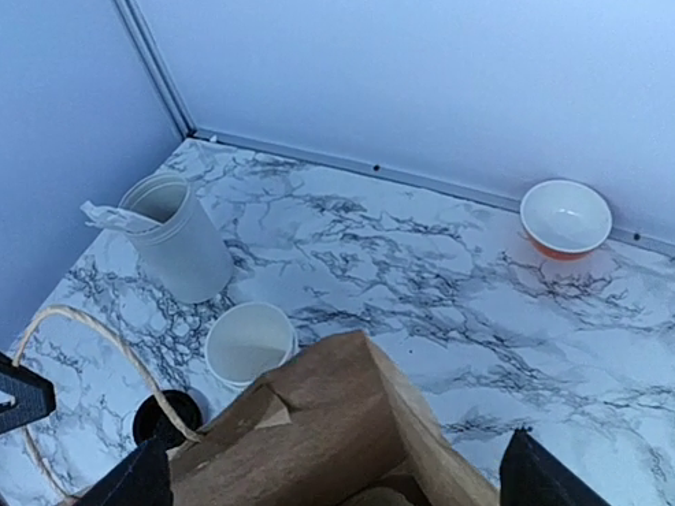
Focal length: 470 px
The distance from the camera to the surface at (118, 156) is 825 millimeters.
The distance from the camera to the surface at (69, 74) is 680 millimeters.
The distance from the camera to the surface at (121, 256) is 730 millimeters.
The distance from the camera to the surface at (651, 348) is 459 millimeters.
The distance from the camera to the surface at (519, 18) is 441 millimeters.
